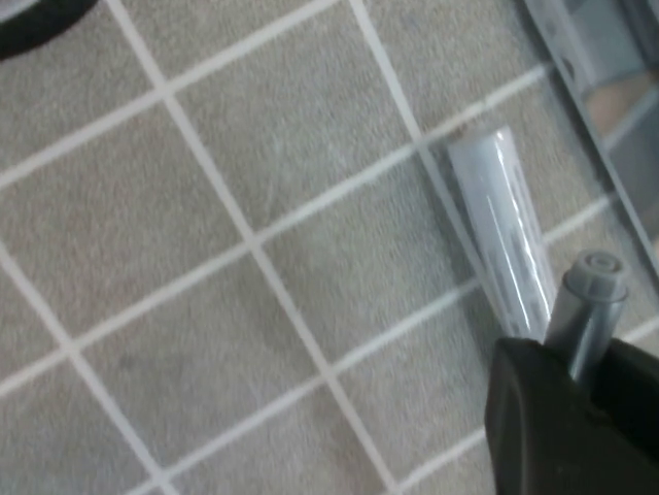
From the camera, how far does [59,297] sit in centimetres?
14.0

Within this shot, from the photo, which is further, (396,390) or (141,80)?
(396,390)

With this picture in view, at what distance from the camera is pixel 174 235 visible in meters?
0.143

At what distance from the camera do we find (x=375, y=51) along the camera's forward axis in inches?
5.71

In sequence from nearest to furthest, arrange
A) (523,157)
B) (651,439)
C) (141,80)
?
(651,439)
(141,80)
(523,157)

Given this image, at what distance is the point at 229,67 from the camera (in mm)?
139

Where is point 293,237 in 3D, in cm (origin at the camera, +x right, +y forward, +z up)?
(-0.7, 14.9, 0.4)

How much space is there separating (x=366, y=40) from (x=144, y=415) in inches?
4.00

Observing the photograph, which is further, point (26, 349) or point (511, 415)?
point (26, 349)

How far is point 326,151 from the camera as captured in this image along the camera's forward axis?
0.481 feet

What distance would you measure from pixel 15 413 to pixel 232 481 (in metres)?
0.053

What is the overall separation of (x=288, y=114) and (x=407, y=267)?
0.155ft

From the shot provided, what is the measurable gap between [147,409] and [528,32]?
12.8 cm

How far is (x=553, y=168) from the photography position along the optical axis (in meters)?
0.159

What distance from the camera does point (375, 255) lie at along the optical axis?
0.504ft

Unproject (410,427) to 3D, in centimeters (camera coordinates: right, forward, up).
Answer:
(2.3, 16.3, -4.5)

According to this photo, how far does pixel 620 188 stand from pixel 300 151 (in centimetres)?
8.3

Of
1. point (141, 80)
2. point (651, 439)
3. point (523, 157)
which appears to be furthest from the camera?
point (523, 157)

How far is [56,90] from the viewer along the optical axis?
0.436ft

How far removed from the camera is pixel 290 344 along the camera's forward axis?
15.3 centimetres

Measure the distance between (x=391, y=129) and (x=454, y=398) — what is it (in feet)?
0.235

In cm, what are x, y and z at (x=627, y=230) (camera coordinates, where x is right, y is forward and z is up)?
(8.0, 16.6, 0.7)

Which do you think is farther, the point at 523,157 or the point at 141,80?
the point at 523,157
